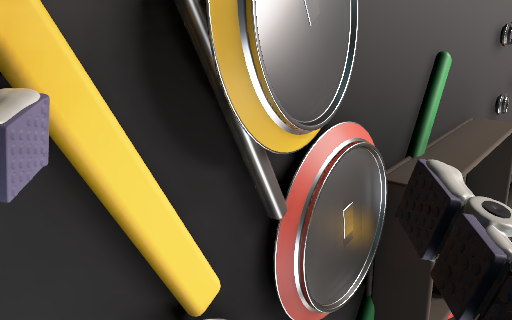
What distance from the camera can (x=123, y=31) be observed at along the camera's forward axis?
0.200 m

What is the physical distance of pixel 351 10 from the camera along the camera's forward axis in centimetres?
30.4

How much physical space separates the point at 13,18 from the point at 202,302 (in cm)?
16.4

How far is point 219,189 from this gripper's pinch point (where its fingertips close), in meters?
0.119

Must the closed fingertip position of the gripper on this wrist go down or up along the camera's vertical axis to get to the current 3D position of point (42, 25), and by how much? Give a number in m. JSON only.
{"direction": "up", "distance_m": 0.044}

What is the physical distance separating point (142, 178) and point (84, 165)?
0.028 meters

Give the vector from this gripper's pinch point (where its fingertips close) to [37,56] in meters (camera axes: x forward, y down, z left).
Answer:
(0.012, -0.034, 0.066)

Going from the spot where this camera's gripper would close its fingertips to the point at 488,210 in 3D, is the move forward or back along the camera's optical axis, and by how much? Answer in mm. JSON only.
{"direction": "back", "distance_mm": 21}

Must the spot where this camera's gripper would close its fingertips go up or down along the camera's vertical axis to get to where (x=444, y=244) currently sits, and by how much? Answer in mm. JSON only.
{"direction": "down", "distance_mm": 25}

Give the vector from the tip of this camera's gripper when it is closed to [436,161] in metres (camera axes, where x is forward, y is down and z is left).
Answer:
(0.001, 0.001, -0.064)

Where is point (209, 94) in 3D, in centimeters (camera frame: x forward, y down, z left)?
(24.7, -3.4, 2.4)

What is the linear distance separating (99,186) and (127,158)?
1.6cm

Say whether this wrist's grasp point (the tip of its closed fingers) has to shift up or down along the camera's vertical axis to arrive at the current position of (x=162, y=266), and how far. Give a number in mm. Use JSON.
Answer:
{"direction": "down", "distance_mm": 51}

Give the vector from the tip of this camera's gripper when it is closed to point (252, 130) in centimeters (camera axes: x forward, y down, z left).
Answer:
(8.3, -1.3, -0.6)

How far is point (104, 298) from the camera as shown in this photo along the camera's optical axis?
8.55 inches

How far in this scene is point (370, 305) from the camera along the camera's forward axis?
1.492ft

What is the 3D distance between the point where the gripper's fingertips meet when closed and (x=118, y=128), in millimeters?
66

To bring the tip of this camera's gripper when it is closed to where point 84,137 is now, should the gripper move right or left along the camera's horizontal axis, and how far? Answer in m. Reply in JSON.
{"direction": "left", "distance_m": 0.057}

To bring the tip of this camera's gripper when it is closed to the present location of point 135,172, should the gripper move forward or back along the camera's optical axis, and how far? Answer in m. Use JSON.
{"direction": "forward", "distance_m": 0.053}

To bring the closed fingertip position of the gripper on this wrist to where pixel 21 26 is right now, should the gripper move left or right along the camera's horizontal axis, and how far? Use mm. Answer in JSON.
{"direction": "left", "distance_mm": 68}
